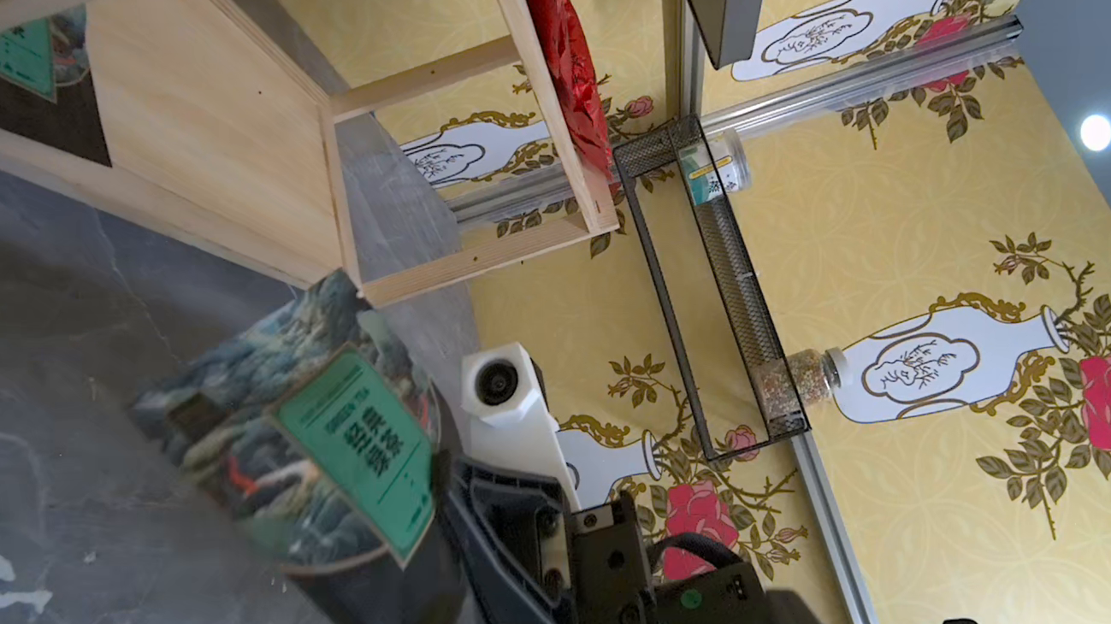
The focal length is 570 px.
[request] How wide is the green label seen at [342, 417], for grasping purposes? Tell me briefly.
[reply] Something like 2.8 centimeters.
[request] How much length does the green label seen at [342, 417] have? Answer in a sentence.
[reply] It measures roughly 4.8 centimeters.
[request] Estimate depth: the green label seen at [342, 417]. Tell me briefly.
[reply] Roughly 14.9 centimeters from the viewpoint.
